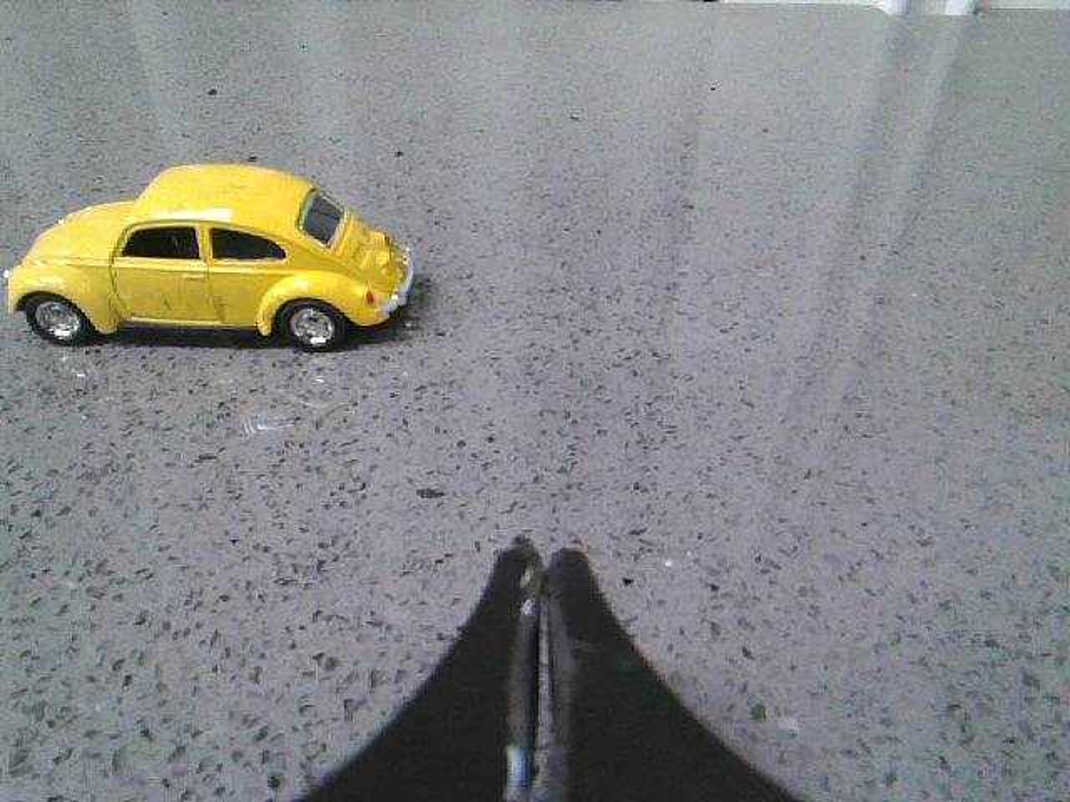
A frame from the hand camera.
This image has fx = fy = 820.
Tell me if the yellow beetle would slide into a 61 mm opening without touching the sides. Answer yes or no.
yes
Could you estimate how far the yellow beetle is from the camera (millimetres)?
216
